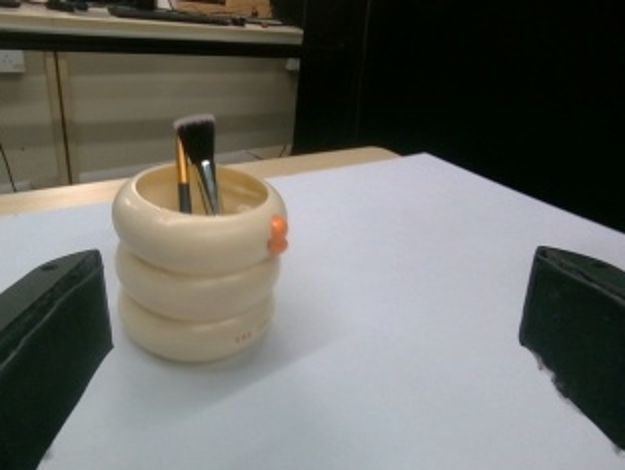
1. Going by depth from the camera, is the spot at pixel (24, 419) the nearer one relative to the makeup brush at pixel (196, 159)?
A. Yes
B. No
A. Yes
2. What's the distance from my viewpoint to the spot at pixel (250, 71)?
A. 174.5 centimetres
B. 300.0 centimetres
A. 174.5 centimetres
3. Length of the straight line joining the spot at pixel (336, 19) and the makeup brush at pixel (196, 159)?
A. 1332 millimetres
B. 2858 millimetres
A. 1332 millimetres
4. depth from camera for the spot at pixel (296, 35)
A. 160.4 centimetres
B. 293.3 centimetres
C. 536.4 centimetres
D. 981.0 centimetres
A. 160.4 centimetres
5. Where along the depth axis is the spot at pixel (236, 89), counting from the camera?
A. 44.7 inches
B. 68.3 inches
B. 68.3 inches
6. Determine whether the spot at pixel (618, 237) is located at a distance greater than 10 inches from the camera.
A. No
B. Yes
B. Yes
